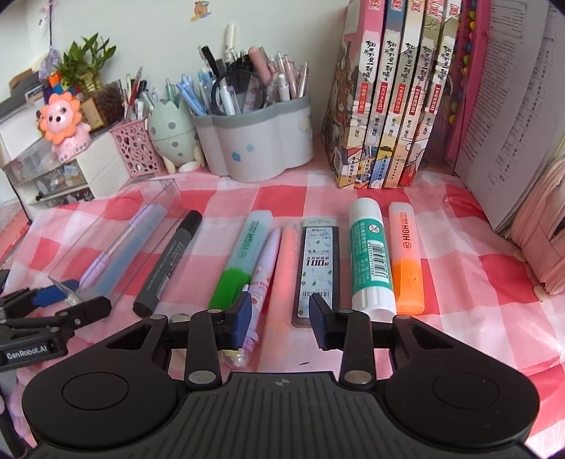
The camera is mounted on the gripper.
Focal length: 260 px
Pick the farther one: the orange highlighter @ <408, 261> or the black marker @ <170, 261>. the black marker
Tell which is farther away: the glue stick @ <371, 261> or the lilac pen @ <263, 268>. the lilac pen
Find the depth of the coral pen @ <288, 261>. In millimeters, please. 203 millimeters
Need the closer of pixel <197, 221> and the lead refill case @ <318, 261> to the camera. the lead refill case @ <318, 261>
